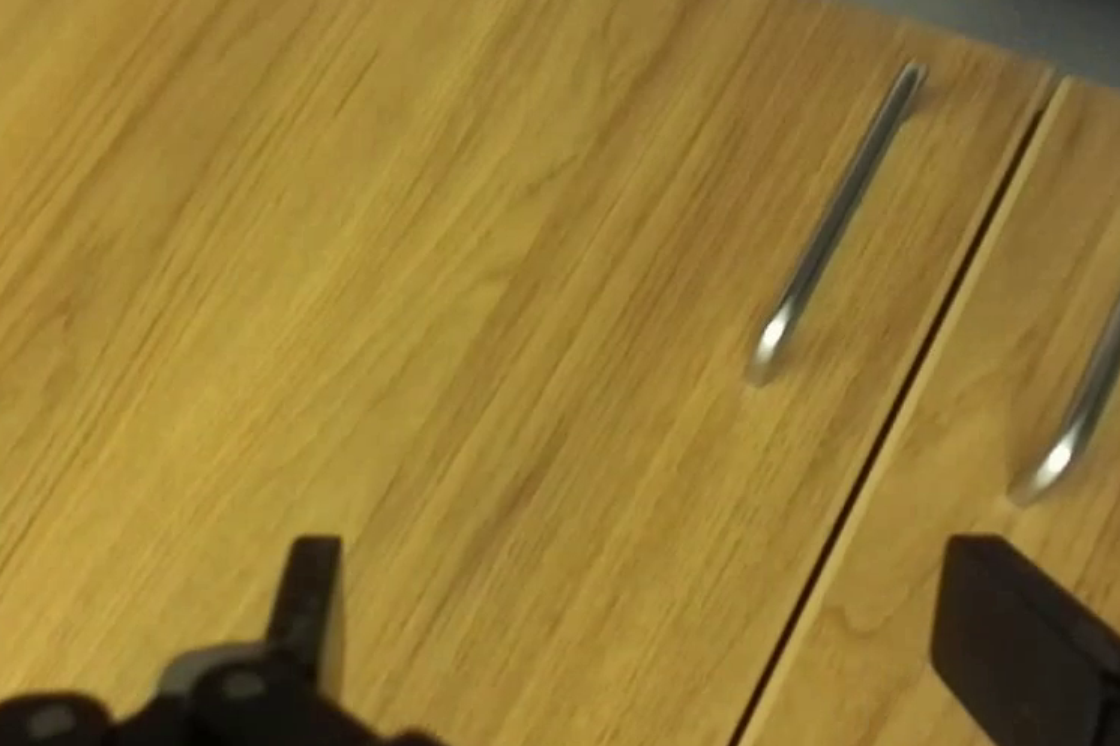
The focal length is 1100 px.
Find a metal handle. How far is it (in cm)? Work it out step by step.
Pixel: (796, 294)
Endpoints: (752, 383), (916, 63)
Size in the image = √((916 - 752)² + (383 - 63)²) = 360 px
Actual size ≈ 10.8 cm
Depth = focal length × actual size / size in the image = 1100 × 10.8 / 360 = 33.0 cm
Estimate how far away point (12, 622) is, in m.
0.338
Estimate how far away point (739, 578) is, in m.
0.307
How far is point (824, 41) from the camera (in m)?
0.363
